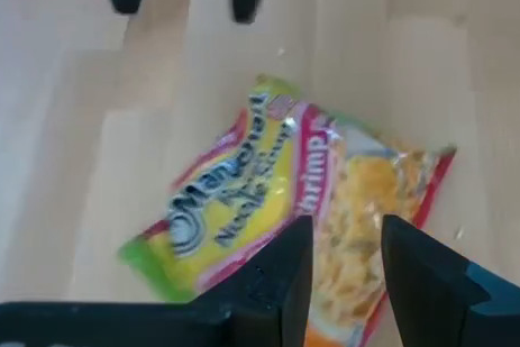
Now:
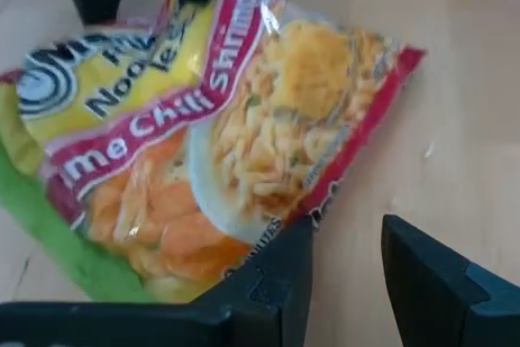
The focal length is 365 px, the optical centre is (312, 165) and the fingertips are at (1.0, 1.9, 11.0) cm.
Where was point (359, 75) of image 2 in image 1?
[406, 196]
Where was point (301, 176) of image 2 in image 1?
[373, 290]
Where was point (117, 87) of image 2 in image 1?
[232, 224]
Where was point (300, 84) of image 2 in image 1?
[363, 215]
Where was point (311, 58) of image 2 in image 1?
[369, 189]
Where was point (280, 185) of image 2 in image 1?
[357, 296]
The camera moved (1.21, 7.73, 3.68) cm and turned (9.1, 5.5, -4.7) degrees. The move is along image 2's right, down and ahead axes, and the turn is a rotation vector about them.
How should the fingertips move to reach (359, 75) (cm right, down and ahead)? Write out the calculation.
Match in image 1: (406, 196)
Lens distortion: small
With the camera's turn undone = (406, 196) rotated by (-9.1, -5.5, 4.7) degrees = (366, 261)
Disparity in y = 261 - 75 = 186 px
Pixels from centre = 261 - 165 = 96 px
Depth = (focal length * move down - pixels from centre * move ahead) / disparity = (365 * 7.73 - 96 * 3.68) / 186 = (2821.45 - 353.28) / 186 = 2468.17 / 186 = 13.3 cm
Right of the camera = (x - centre x) * depth / focal length = (359 - 312) * 13.3 / 365 = 1.7 cm
Down from the camera = (y - centre y) * depth / focal length = (75 - 165) * 13.3 / 365 = -3.3 cm
Offset = (right, down, depth) - fingertips = (1.7, -3.3, 13.3) - (1.0, 1.9, 11.0) = (0.7, -5.2, 2.3) cm
Would the fingertips close on that exact spot? no
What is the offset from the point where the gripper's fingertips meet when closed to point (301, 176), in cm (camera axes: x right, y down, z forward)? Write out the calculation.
Match in image 1: (373, 290)
Lens distortion: small
With the camera's turn undone = (373, 290) rotated by (-9.1, -5.5, 4.7) degrees = (327, 361)
Disparity in y = 361 - 176 = 185 px
Pixels from centre = 361 - 165 = 196 px
Depth = (focal length * move down - pixels from centre * move ahead) / disparity = (365 * 7.73 - 196 * 3.68) / 185 = (2821.45 - 721.28) / 185 = 2100.17 / 185 = 11.4 cm
Right of the camera = (x - centre x) * depth / focal length = (301 - 312) * 11.4 / 365 = -0.3 cm
Down from the camera = (y - centre y) * depth / focal length = (176 - 165) * 11.4 / 365 = 0.3 cm
Offset = (right, down, depth) - fingertips = (-0.3, 0.3, 11.4) - (1.0, 1.9, 11.0) = (-1.3, -1.6, 0.4) cm
Would the fingertips close on that exact spot? maybe
